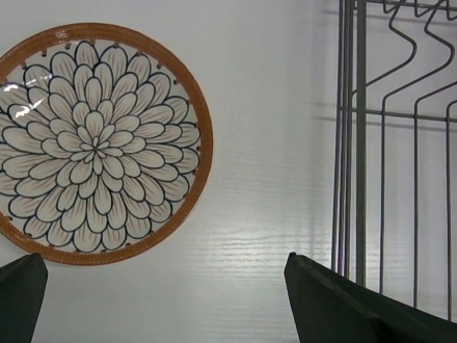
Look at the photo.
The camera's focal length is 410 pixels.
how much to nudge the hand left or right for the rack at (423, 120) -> 23.7 centimetres to the right, more or less.
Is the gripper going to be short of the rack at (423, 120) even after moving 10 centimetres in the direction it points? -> Yes.
